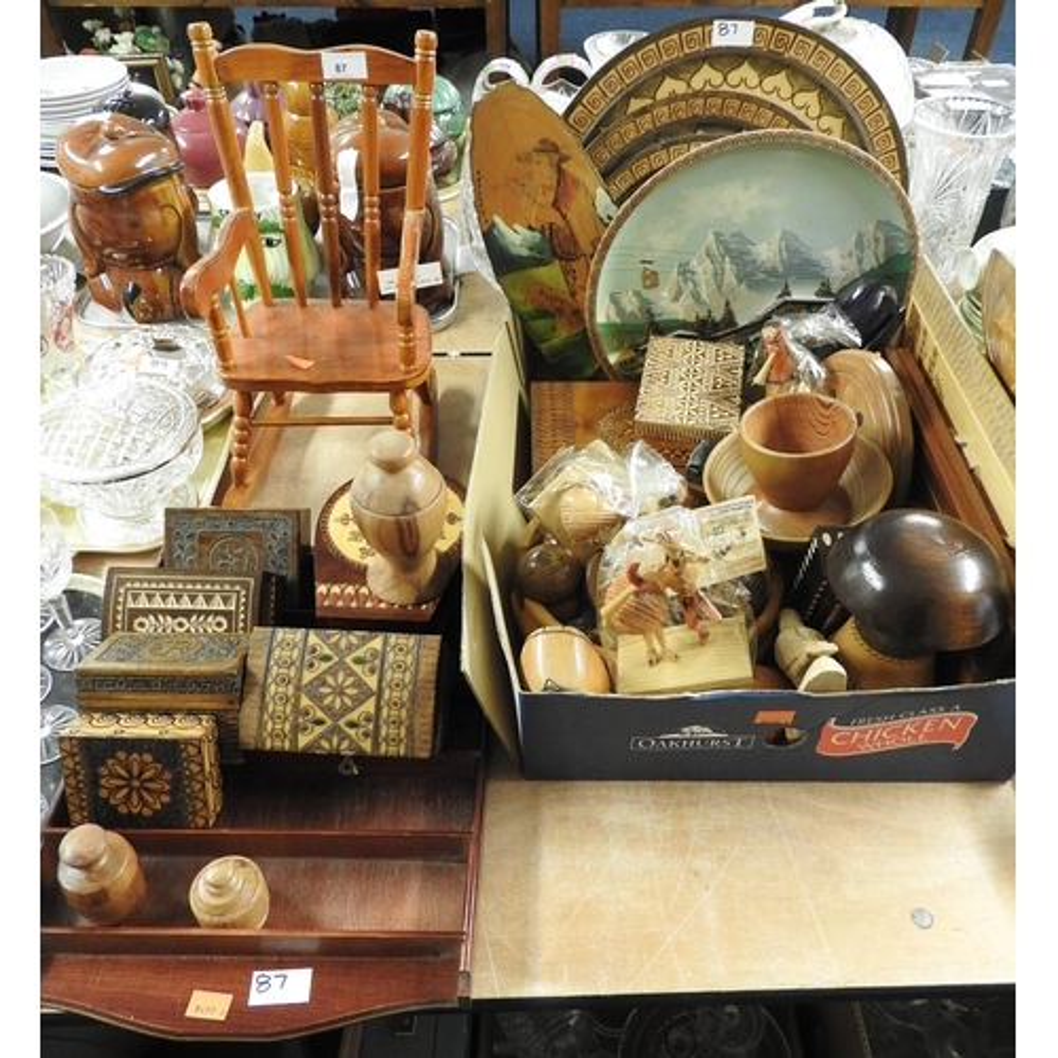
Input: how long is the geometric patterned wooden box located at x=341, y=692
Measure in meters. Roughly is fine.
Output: At full length, the geometric patterned wooden box located at x=341, y=692 measures close to 0.15 m.
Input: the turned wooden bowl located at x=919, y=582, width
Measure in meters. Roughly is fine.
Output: Width-wise, the turned wooden bowl located at x=919, y=582 comes in at 0.14 m.
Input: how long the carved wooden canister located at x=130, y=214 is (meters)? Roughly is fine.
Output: End to end, the carved wooden canister located at x=130, y=214 spans about 0.23 m.
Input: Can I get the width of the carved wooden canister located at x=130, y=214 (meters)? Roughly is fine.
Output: The width of the carved wooden canister located at x=130, y=214 is 0.14 m.
